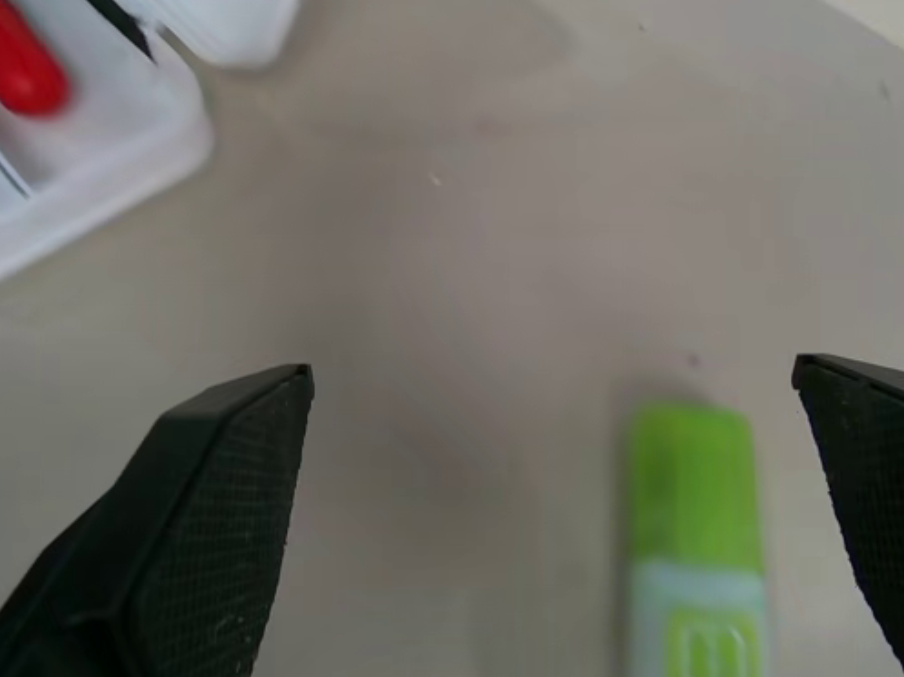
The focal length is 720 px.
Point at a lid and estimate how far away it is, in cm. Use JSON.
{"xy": [692, 452], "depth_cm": 16.1}
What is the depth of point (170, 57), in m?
0.189
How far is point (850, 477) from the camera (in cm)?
8.7
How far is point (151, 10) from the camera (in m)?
0.182
